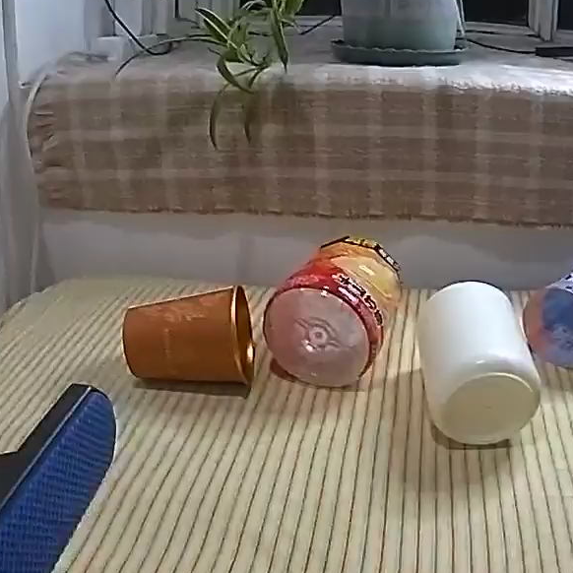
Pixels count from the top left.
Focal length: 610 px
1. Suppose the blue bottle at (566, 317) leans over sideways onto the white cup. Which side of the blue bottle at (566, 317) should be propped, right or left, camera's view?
left
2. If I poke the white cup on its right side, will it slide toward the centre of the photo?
yes
